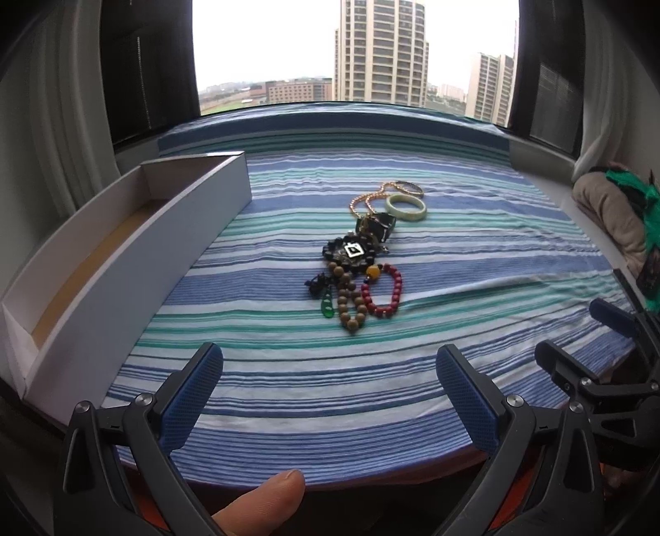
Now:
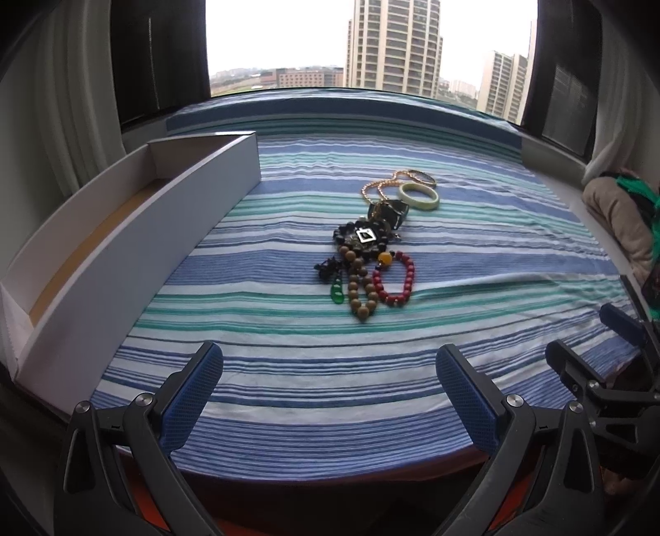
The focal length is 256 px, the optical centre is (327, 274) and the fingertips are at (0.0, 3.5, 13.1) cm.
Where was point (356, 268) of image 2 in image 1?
[345, 283]
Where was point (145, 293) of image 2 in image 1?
[144, 313]
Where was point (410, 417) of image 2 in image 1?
[401, 423]
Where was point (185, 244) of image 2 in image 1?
[180, 265]
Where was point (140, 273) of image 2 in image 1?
[139, 294]
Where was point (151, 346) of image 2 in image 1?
[152, 364]
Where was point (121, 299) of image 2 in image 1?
[122, 320]
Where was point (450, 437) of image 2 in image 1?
[441, 440]
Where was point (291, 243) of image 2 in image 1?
[282, 261]
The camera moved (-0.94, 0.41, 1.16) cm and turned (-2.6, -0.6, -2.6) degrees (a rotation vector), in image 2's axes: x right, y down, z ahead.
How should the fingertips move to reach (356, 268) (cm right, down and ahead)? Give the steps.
In image 1: (345, 283)
Lens distortion: small
Corrected for the turn = (345, 283) rotated by (2.6, 0.6, 2.6) degrees = (348, 272)
Shift in x = 348 - 356 = -8 px, too small to triangulate
Estimated depth: about 28.7 cm
Right of the camera = (x - centre x) * depth / focal length = (356 - 327) * 28.7 / 256 = 3.3 cm
Down from the camera = (y - centre y) * depth / focal length = (268 - 274) * 28.7 / 256 = -0.7 cm
Offset = (right, down, depth) - fingertips = (3.3, -0.7, 28.7) - (0.0, 3.5, 13.1) = (3.3, -4.2, 15.6) cm
If I closed now, would that point be between the fingertips? no
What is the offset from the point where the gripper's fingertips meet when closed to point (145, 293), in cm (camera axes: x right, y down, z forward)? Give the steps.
In image 1: (144, 313)
Lens distortion: too large to triangulate
Estimated depth: about 24.2 cm
Right of the camera: about -21.2 cm
Down from the camera: about 2.2 cm
Offset = (right, down, depth) - fingertips = (-21.2, 2.2, 24.2) - (0.0, 3.5, 13.1) = (-21.2, -1.3, 11.1) cm
If I closed now, would that point be between the fingertips? no
